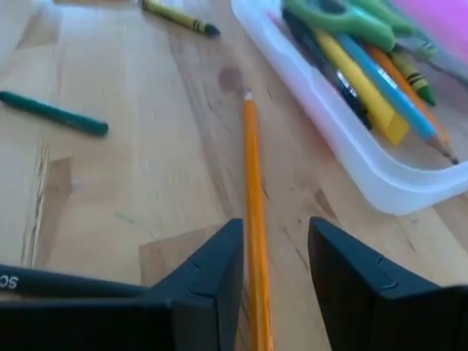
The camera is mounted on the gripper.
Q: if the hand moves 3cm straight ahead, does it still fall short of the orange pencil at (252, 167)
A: Yep.
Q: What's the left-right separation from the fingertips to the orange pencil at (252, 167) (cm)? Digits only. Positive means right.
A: -0.7
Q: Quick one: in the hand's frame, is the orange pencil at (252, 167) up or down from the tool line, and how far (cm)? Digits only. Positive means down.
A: -0.5
